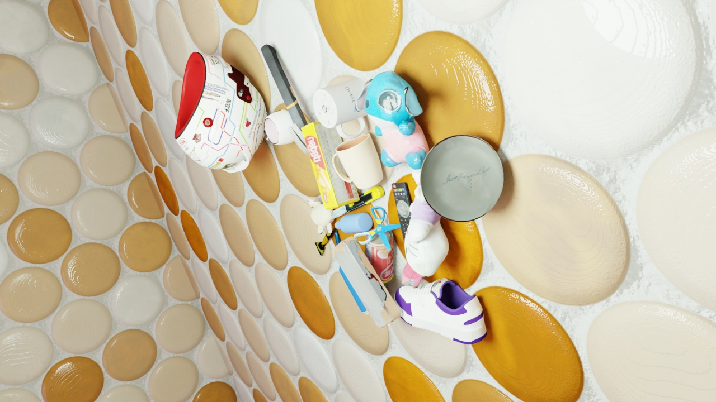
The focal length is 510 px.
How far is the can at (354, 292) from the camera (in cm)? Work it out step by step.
Edges: (338, 267), (365, 312)
Actual span across the line of sight ≈ 13.5 cm
Span in pixels = √((365 − 338)² + (312 − 267)²) = 52 px
Distance = focal length × actual span ÷ span in pixels = 510 × 13.5 ÷ 52 = 132.4 cm
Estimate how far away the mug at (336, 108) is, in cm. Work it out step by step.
Edges: (345, 81), (345, 140)
Actual span across the line of sight ≈ 12.6 cm
Span in pixels = 140 − 81 = 59 px
Distance = focal length × actual span ÷ span in pixels = 510 × 12.6 ÷ 59 = 108.9 cm
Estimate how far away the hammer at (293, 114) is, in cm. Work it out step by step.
Edges: (273, 46), (277, 145)
Actual span across the line of sight ≈ 24.4 cm
Span in pixels = √((277 − 273)² + (145 − 46)²) = 99 px
Distance = focal length × actual span ÷ span in pixels = 510 × 24.4 ÷ 99 = 125.7 cm
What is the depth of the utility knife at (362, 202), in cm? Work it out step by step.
Edges: (333, 216), (383, 188)
Actual span across the line of sight ≈ 14.1 cm
Span in pixels = √((383 − 333)² + (216 − 188)²) = 57 px
Distance = focal length × actual span ÷ span in pixels = 510 × 14.1 ÷ 57 = 126.2 cm
